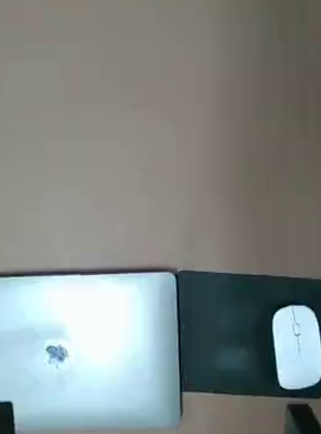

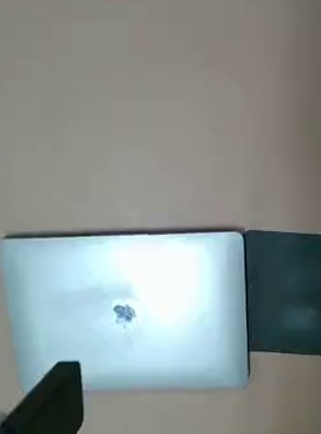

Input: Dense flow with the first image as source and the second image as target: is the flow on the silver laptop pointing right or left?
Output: right
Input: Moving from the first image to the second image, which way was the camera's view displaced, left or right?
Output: left
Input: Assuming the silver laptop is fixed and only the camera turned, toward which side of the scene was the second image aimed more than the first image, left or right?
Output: left
